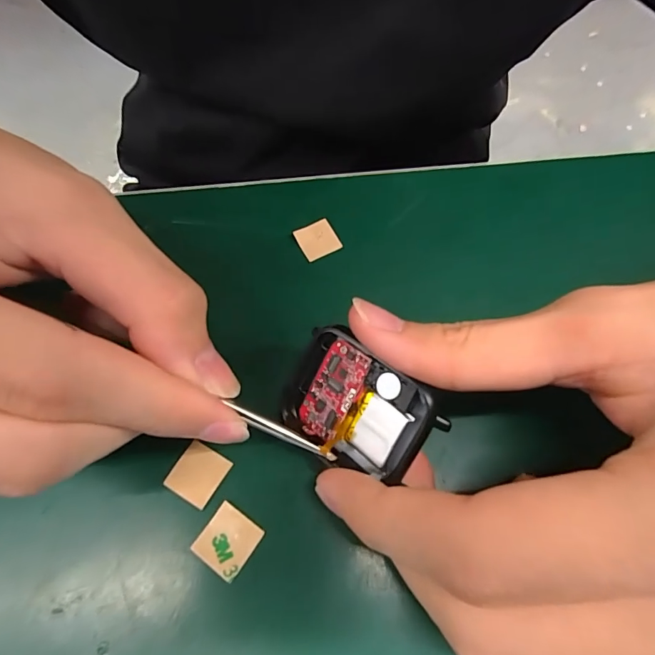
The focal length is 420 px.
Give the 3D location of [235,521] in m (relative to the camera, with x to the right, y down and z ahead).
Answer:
(-0.027, 0.057, 0.127)

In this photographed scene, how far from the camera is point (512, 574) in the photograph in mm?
74

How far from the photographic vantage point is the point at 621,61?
138.3 cm

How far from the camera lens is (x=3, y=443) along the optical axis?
0.295 ft

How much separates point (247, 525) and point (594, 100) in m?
1.686

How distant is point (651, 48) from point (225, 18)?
1805mm

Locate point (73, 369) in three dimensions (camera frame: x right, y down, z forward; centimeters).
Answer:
(-5.3, 0.9, 9.1)

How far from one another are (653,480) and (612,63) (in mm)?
1828

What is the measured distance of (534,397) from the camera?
14.2cm

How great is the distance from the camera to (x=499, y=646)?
8.4 centimetres

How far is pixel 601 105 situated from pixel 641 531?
166.6 cm

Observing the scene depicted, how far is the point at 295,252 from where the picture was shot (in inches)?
6.66

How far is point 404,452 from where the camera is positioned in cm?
11.4

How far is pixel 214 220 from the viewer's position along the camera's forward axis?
0.163 metres

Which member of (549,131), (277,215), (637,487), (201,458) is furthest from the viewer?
(549,131)

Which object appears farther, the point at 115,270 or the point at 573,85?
the point at 573,85

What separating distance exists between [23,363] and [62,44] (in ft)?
2.186

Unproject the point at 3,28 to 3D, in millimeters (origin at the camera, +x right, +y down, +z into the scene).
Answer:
(-389, -361, 508)

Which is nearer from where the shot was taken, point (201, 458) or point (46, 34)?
point (201, 458)

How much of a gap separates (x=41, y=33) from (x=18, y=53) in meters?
0.040

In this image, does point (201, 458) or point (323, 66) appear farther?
point (323, 66)

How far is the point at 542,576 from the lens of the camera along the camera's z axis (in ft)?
0.236

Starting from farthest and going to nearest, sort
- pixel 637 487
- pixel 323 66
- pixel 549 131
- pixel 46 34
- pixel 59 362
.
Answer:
pixel 549 131, pixel 46 34, pixel 323 66, pixel 59 362, pixel 637 487
